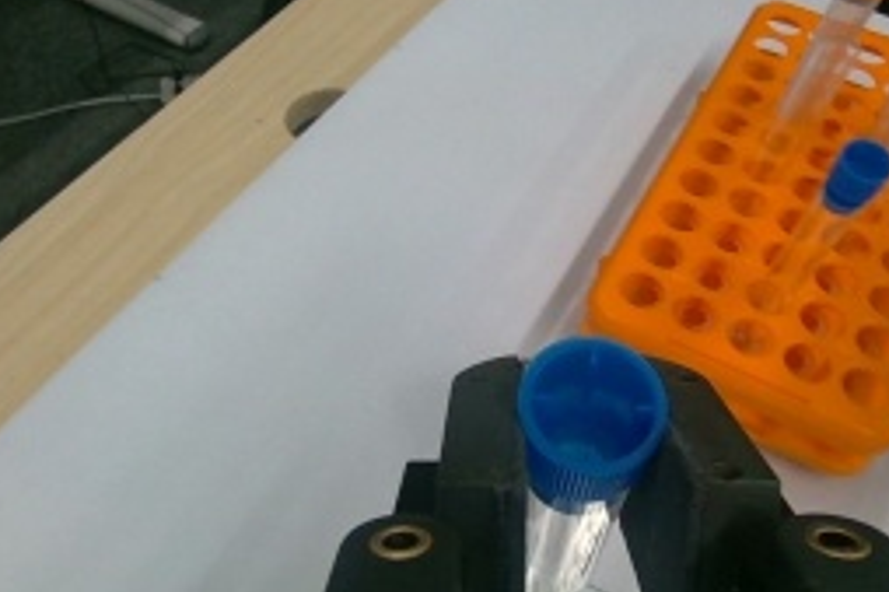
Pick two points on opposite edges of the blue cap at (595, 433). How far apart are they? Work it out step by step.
Actual span ≈ 2.0 cm
Opposite edges: (583, 337), (605, 500)
Apparent span = √((605 − 583)² + (500 − 337)²) = 164 px
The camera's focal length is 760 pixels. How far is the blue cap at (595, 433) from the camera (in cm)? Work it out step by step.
Distance from the camera = focal length × actual span ÷ apparent span = 760 × 2.0 ÷ 164 = 9.3 cm
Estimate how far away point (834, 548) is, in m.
0.072
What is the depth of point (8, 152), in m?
1.312
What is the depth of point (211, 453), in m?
0.301
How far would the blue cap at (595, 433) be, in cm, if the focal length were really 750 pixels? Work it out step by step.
Distance from the camera = focal length × actual span ÷ apparent span = 750 × 2.0 ÷ 164 = 9.1 cm
